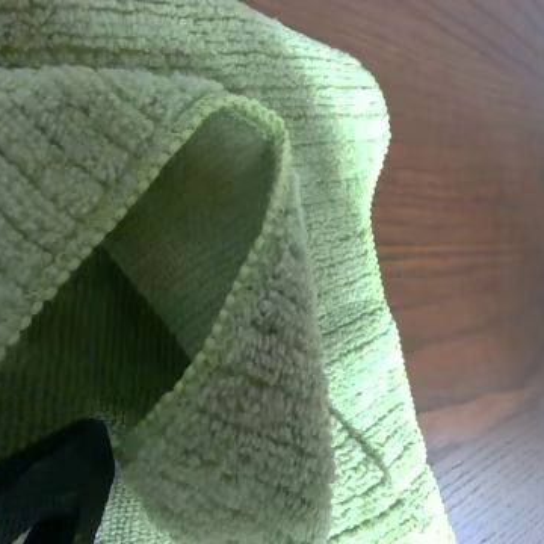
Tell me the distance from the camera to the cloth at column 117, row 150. ~84 mm
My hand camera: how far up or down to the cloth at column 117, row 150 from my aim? 54 mm up
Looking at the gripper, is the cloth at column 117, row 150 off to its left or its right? left
